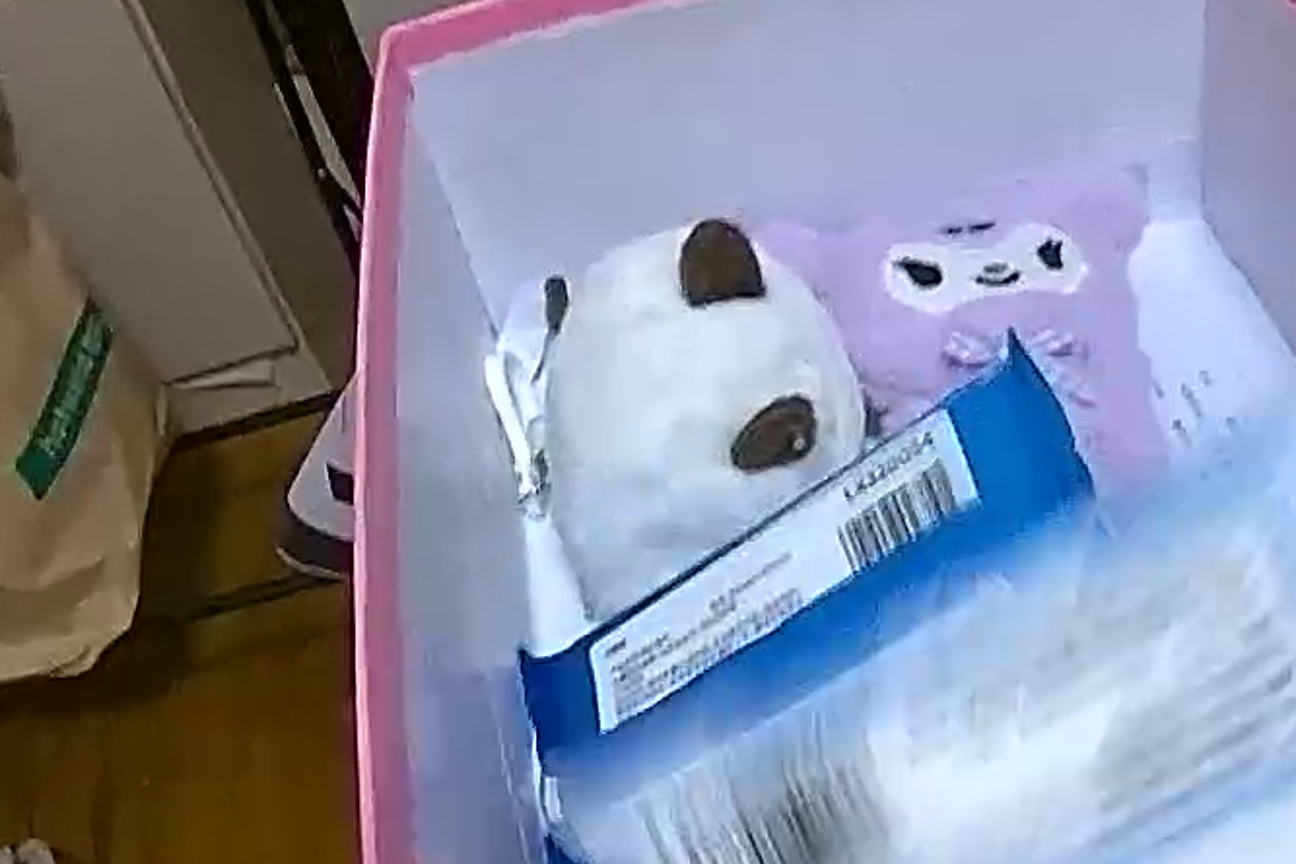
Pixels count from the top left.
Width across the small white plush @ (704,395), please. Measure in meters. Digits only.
0.067
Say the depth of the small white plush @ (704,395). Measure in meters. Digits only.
0.289
